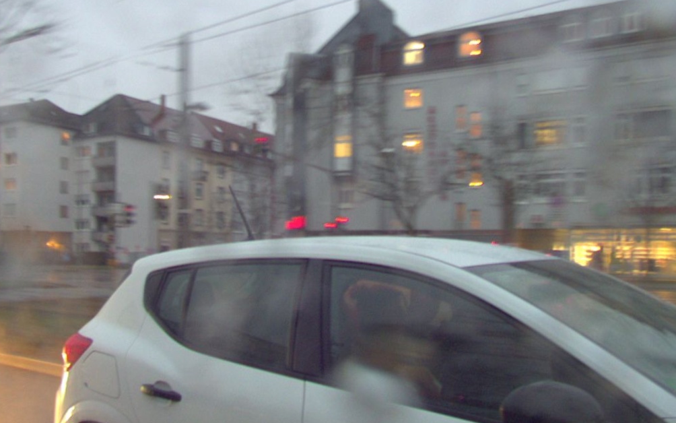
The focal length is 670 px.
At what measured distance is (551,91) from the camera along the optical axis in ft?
145

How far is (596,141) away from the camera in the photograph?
42.9 metres

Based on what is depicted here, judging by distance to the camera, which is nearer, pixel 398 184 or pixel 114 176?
pixel 398 184

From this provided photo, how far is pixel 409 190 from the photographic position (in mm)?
42152

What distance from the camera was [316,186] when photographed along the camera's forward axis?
162ft

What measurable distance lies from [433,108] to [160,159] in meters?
39.8

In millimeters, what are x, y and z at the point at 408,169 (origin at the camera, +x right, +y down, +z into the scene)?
(4165, -2459, 41554)

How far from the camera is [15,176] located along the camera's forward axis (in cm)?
6729

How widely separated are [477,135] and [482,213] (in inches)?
201

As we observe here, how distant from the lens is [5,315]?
1355 cm

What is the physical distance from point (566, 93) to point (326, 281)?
4431 centimetres

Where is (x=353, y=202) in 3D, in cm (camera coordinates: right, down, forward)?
(100, -62, 4862)

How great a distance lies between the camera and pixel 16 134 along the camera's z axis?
6755cm

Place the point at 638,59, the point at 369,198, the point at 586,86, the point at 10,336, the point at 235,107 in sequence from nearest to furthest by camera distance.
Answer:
the point at 638,59, the point at 10,336, the point at 235,107, the point at 586,86, the point at 369,198

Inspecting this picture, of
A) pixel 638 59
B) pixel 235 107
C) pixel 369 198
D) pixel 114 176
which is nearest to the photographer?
pixel 638 59

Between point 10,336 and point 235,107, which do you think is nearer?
point 10,336

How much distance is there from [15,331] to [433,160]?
38913 millimetres

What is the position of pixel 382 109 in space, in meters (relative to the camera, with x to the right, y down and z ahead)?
(3.05, -7.08, 49.09)

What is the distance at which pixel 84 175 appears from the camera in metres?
72.6

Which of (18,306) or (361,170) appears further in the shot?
(361,170)

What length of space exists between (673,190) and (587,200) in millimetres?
4493

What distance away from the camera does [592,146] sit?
4299 centimetres

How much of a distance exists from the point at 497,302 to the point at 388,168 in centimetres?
4011
